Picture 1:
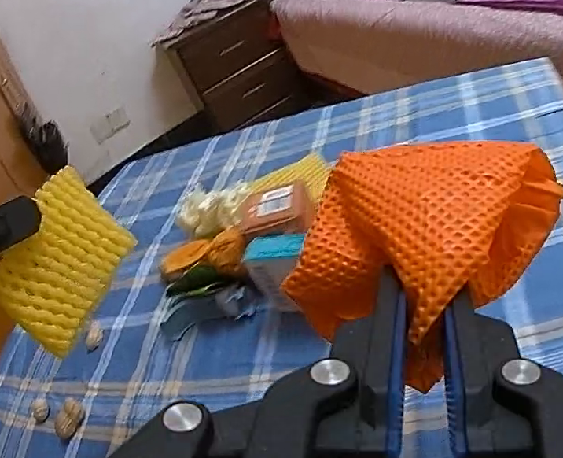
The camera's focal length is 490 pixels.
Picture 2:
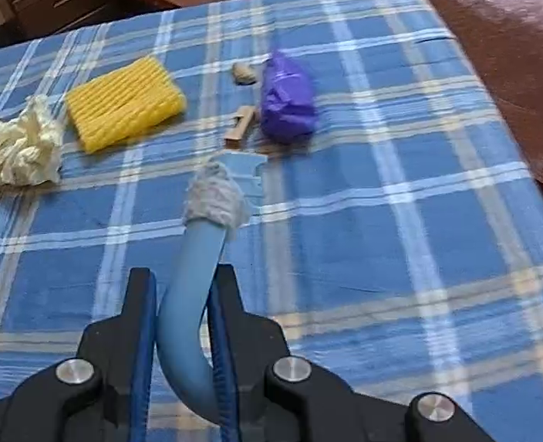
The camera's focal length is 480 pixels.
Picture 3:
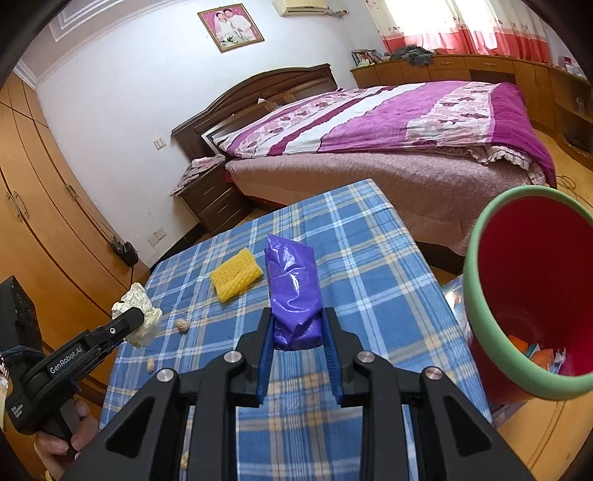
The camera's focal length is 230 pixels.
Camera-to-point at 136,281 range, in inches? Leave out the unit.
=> 50.2
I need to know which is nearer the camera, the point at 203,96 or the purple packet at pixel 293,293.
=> purple packet at pixel 293,293
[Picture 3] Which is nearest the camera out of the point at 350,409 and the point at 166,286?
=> point at 350,409
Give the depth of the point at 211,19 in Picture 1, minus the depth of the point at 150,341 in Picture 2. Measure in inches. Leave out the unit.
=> 64.7
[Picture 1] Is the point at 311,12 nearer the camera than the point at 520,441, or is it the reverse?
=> point at 520,441
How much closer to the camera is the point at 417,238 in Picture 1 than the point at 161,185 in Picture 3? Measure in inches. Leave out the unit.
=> 60.9
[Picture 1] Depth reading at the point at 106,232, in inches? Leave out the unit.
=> 9.4
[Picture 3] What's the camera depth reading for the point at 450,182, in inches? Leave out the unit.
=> 19.3
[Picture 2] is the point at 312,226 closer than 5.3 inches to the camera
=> Nope
